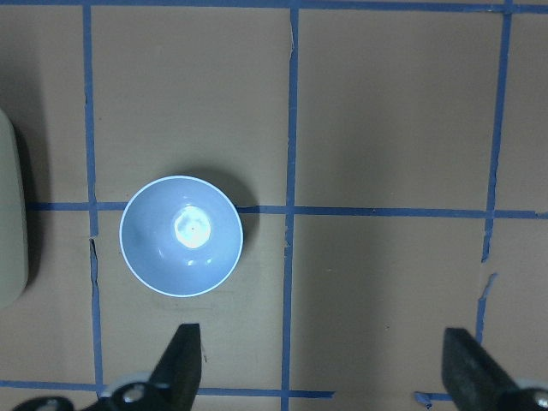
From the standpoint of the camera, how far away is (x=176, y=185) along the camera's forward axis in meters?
0.447

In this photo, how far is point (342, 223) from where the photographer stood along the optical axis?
0.484 m

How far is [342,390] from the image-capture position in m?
0.511

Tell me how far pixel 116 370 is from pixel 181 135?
315 millimetres

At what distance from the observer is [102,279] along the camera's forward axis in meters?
0.502

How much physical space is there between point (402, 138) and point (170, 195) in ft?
0.921

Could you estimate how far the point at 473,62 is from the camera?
0.457 m

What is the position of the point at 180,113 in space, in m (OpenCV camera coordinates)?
(-0.114, -0.112, 0.473)

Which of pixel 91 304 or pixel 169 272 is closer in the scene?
pixel 169 272

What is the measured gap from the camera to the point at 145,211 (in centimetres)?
45.6

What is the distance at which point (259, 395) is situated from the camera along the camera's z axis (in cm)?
51.5

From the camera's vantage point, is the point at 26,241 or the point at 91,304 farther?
the point at 91,304

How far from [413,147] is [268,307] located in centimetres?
26.4

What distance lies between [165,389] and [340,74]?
421 mm

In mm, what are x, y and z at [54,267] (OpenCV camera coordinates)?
(-280, 76, 501)

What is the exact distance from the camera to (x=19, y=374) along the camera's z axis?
520 mm

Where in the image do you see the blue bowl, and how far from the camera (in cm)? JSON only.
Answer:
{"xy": [181, 235], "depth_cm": 48.6}
